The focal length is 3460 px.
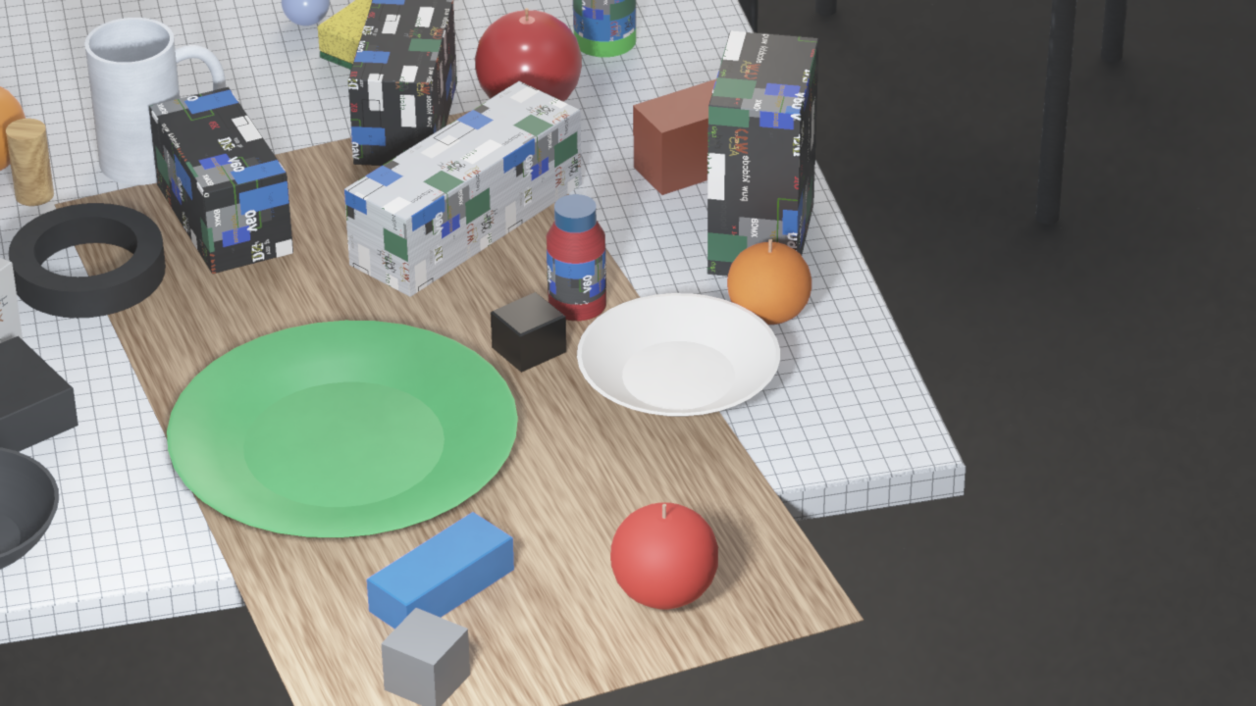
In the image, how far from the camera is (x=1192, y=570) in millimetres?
3640

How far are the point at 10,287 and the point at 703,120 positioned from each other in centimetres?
53.7

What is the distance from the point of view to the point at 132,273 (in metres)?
2.52

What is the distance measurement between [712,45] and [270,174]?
0.45 metres

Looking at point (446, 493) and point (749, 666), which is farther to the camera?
point (749, 666)

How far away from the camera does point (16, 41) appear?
110.88 inches

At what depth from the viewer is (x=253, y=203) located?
2533mm

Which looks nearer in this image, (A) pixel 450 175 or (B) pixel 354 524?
(B) pixel 354 524

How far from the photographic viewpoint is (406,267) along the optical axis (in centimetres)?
251.4

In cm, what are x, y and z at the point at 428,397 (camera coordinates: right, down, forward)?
(-14.0, 3.1, 242.5)

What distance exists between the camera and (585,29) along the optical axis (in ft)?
9.12

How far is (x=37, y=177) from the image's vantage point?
2.61m

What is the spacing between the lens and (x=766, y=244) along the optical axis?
2.48 metres

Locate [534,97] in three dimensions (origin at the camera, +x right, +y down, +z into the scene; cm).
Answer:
(-7.1, -19.3, 261.4)

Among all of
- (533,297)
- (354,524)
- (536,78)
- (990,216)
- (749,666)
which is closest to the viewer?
(354,524)

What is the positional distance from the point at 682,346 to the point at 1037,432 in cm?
142.0

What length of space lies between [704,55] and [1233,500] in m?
1.18
